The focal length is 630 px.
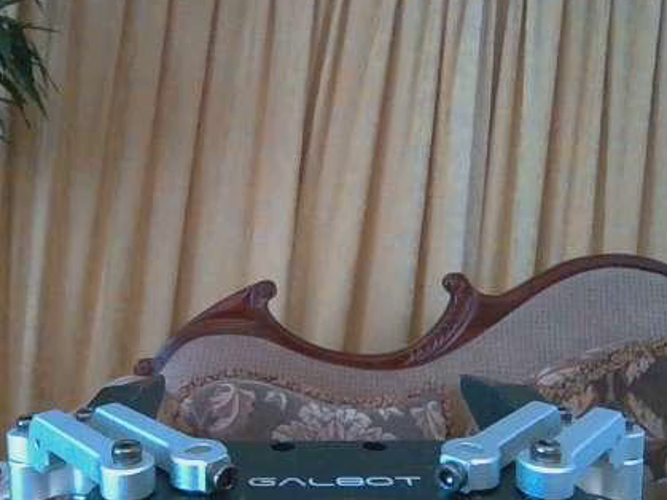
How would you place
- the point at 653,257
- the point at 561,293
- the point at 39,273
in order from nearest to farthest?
1. the point at 561,293
2. the point at 39,273
3. the point at 653,257

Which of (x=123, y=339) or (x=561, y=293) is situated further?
(x=123, y=339)

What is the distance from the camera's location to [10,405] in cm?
219.8

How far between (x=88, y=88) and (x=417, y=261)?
1.376 meters

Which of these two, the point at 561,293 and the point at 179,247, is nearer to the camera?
the point at 561,293

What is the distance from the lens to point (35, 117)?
85.91 inches

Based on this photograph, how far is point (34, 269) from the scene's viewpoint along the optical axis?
2191 millimetres

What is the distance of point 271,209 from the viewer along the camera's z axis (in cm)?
231.5

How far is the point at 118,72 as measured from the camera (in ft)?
7.360

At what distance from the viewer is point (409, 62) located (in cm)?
238.3

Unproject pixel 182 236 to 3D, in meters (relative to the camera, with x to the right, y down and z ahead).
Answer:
(-0.562, -0.050, 2.290)

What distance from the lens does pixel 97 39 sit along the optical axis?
7.317 feet

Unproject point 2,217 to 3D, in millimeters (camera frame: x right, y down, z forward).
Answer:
(-1209, -119, 2195)

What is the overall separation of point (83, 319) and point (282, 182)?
2.938 feet

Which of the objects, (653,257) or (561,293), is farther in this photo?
(653,257)

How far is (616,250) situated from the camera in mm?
2498

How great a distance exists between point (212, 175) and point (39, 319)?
0.816 metres

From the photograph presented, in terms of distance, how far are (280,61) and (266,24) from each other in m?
0.149

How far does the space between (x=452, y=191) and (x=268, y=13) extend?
3.138 feet

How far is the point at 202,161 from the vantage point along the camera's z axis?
2298mm

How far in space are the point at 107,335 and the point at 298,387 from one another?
0.994 meters

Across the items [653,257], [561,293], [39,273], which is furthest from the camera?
[653,257]

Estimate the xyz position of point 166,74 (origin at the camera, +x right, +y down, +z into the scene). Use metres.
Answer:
(-0.619, -0.650, 2.269)
